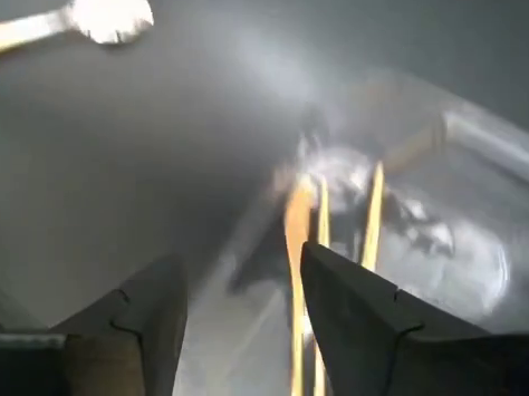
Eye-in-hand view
Input: Lateral offset, tool tip to the spoon at pixel x=111, y=17? In meters, please. Leave out the unit. Positive means right.
Output: -0.088
Input: Up-down offset from the TCP line to the spoon at pixel x=111, y=17, per the wrist camera? In meters, please. Leave out the unit. Positive means up.
Output: 0.087
Input: What's the forward offset of the spoon at pixel x=111, y=17 from the fingertips along the tool axis? In meters, please. Leave out the unit.
Output: 0.208
